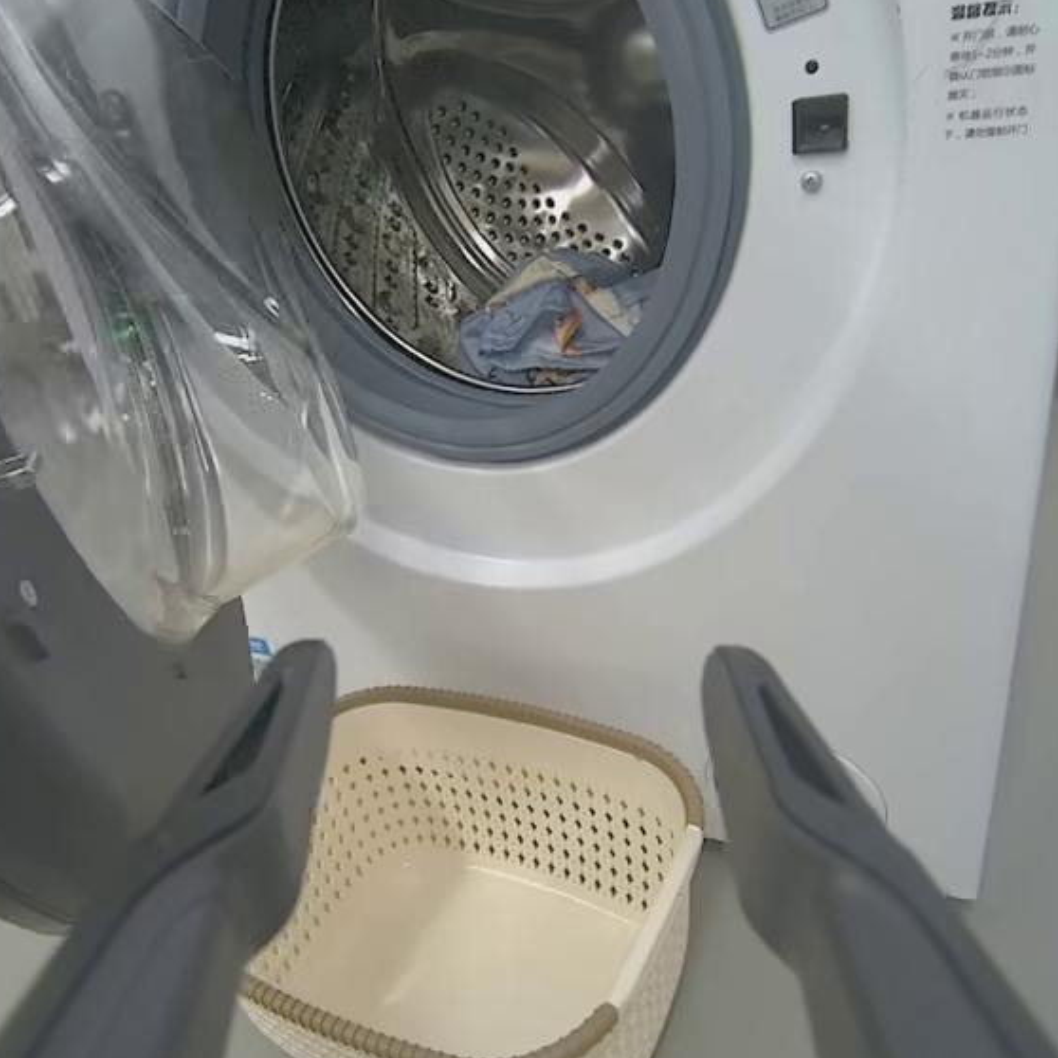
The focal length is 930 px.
* **the warning sticker seen at (992, 42) - width (inches):** 1.2
* **distance camera to the warning sticker seen at (992, 42) (inches):** 12.3
* **depth of the basket seen at (461, 981) (inches):** 22.4
* **the warning sticker seen at (992, 42) real-world length (inches):** 1.7
